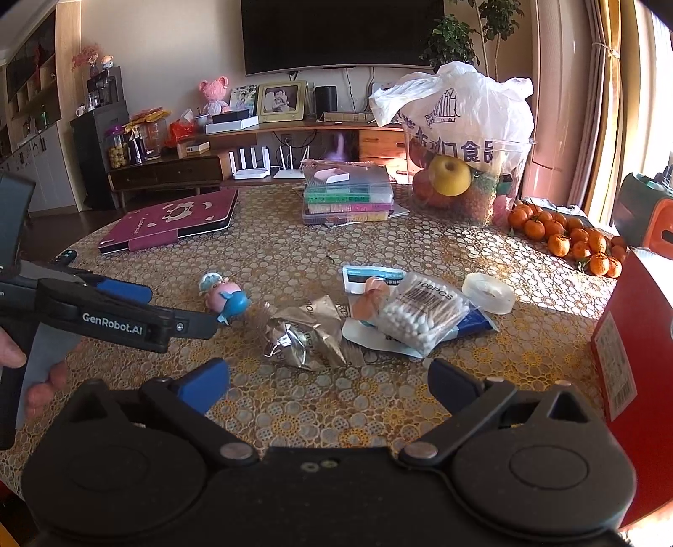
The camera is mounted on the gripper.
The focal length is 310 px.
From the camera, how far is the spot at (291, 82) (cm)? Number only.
162.0
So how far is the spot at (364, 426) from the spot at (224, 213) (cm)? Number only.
38.4
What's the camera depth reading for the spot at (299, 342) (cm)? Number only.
23.3
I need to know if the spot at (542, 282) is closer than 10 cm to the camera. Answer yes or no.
No
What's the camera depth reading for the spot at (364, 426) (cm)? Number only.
19.8
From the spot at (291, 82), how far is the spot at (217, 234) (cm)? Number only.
166.1
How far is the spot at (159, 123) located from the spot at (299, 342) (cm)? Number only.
245.8
